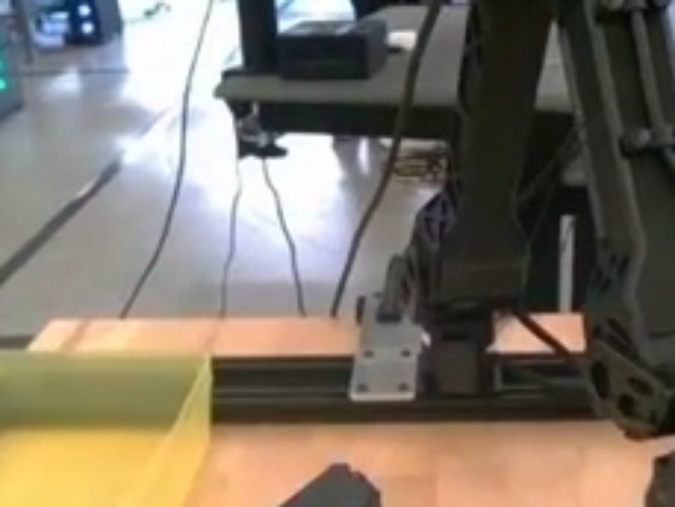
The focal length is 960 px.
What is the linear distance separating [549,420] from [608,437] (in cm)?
4.8

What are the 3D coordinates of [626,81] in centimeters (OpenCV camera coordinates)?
(12.6, -7.5, 41.1)

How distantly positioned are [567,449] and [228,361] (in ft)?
0.95

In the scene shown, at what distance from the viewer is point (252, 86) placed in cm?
119.8

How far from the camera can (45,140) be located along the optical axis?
4.76 m

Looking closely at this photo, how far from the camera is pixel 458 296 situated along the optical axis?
684mm

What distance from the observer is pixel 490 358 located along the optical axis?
2.416 feet

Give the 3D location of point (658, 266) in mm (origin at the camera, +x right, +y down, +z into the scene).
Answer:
(132, 5, 381)

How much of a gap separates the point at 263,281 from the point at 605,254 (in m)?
2.64

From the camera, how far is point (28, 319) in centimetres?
295.6

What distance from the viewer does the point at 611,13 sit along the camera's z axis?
16.40 inches

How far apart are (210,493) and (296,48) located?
67.9 cm

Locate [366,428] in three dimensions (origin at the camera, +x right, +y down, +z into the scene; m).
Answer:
(0.024, 0.133, 0.718)

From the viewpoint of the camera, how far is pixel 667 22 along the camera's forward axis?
0.42m

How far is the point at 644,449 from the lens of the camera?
2.173 feet

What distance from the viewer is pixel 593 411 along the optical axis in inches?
27.52
